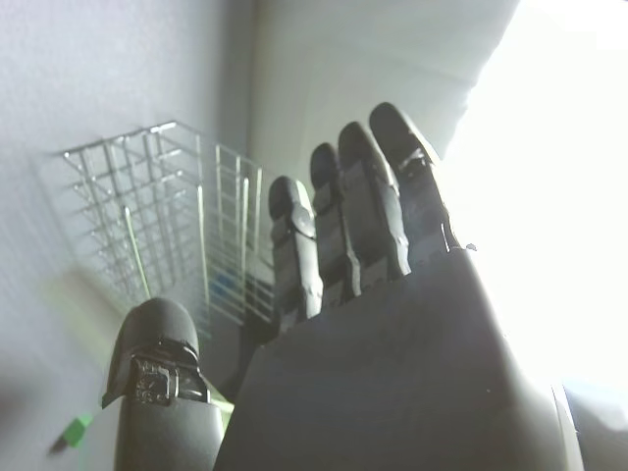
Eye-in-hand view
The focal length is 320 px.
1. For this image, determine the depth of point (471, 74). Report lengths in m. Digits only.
0.335
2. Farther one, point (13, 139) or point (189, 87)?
point (189, 87)
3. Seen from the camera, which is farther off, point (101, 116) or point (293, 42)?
point (293, 42)
